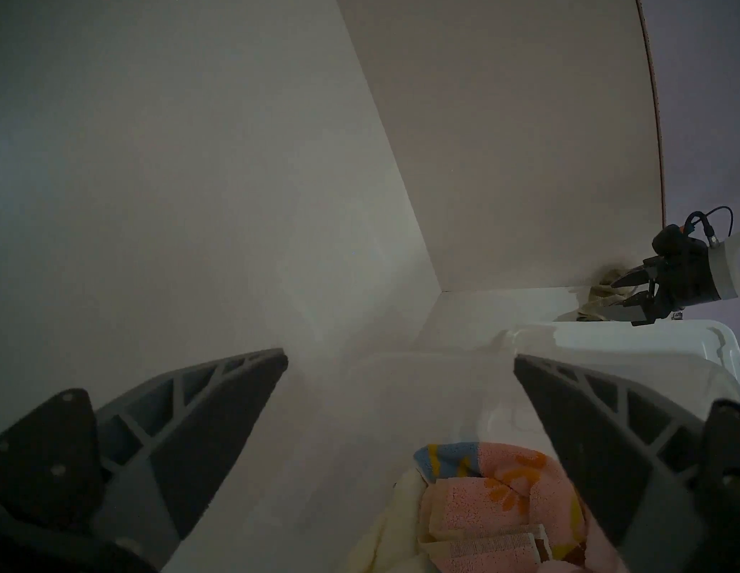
What is the depth value of the spot at pixel (671, 328)? Round it. Reply in plain English. Depth: 21in.
Say the depth of the spot at pixel (284, 56). Round it. Reply in plain English. Depth: 20in.
Order the spot at pixel (247, 187) and the spot at pixel (519, 307) by distance to the camera: which is closest? Reply in plain English. the spot at pixel (247, 187)
